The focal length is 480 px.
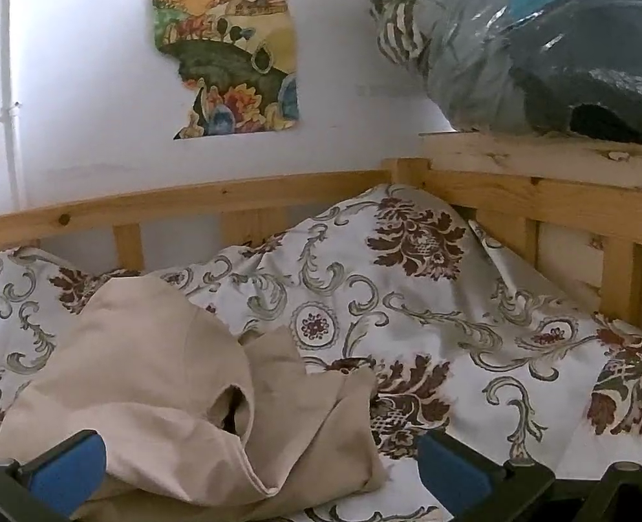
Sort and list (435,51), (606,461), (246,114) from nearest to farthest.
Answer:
(606,461), (435,51), (246,114)

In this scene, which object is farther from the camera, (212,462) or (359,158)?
(359,158)

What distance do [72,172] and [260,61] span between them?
0.414 m

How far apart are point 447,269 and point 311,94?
470 millimetres

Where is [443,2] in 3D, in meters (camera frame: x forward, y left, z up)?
(0.598, -0.179, 0.364)

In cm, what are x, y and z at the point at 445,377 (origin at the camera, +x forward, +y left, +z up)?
(43.6, -11.8, -10.6)

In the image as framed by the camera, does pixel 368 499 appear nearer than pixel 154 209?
Yes

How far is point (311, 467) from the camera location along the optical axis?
31.8 centimetres

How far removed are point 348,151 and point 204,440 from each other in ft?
2.467

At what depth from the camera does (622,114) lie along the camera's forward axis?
0.423 meters

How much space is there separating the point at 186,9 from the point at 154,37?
84 mm

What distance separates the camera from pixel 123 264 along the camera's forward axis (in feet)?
2.653

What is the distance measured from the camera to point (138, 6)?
2.599ft

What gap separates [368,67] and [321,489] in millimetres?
843

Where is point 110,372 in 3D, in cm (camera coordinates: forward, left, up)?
(38.4, 18.1, -9.5)

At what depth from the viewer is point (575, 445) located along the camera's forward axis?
0.925ft

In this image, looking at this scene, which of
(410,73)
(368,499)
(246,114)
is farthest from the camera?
(246,114)

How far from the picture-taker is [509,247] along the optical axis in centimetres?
66.5

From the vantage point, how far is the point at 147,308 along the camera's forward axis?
454mm

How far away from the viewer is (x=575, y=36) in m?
0.441

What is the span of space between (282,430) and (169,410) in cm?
8.5

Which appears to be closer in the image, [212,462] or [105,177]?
[212,462]

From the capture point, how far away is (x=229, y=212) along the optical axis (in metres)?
0.848
